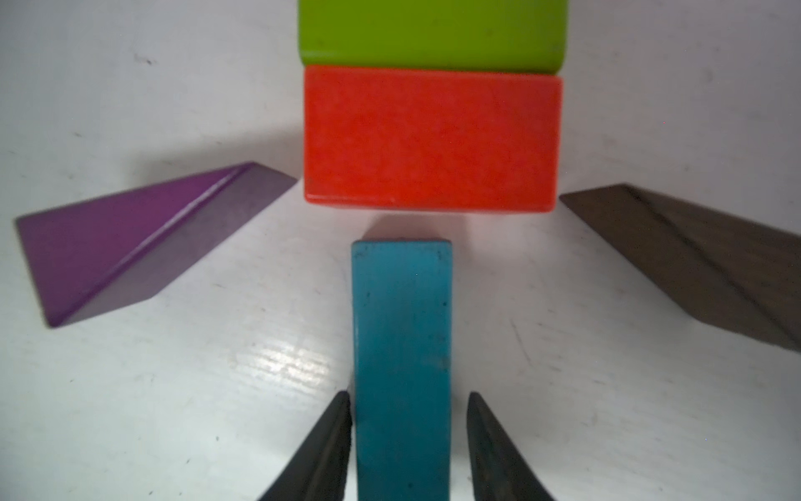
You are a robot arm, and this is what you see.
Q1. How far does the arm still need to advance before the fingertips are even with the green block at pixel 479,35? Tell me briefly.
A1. Estimated 15mm.

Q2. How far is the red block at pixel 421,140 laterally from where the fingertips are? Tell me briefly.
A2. 4mm to the right, approximately.

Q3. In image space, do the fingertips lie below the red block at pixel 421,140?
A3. Yes.

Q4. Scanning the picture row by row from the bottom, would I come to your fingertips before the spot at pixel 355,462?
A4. No.

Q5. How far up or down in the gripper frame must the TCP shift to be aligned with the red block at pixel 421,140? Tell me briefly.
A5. 80mm up.

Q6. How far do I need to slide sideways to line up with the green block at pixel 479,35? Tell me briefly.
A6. It's 17mm to the right.

